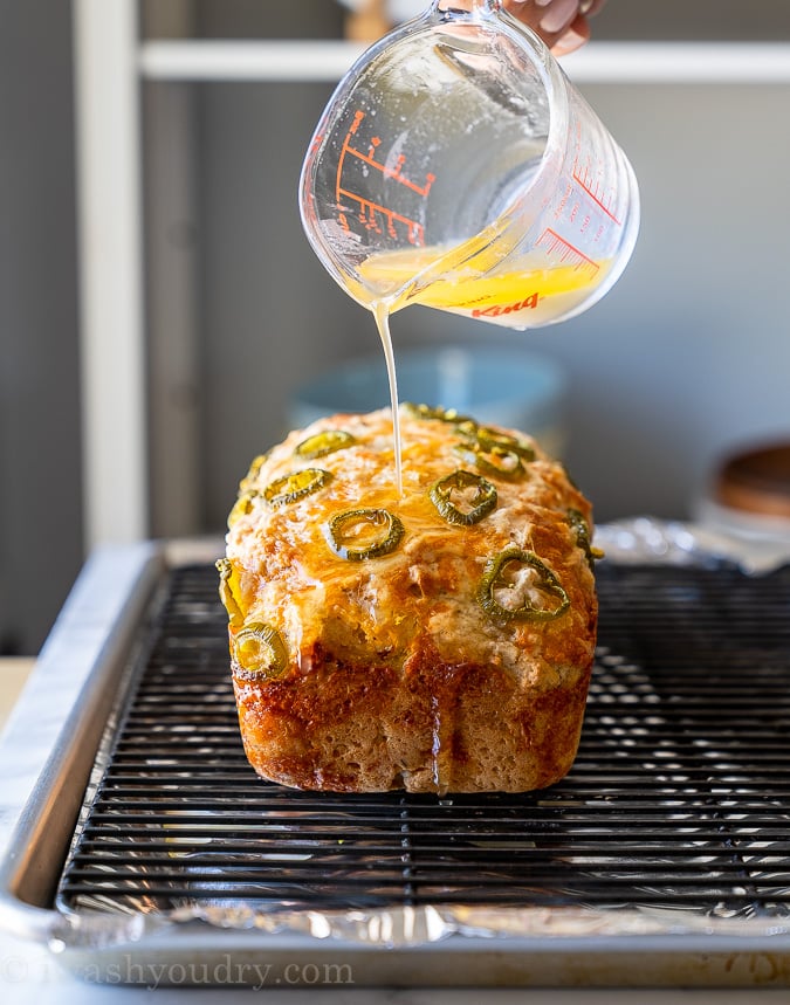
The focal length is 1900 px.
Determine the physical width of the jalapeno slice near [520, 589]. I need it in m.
About 0.030 m.
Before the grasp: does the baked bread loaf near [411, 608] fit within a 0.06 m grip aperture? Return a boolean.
False
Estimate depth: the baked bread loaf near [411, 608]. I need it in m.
About 0.617 m.
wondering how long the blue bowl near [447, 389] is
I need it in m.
About 0.170 m.
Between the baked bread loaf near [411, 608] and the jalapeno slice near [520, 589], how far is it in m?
About 0.036 m.
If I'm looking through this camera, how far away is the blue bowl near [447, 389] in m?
About 1.250 m.
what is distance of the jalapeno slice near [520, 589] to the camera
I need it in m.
About 0.620 m.
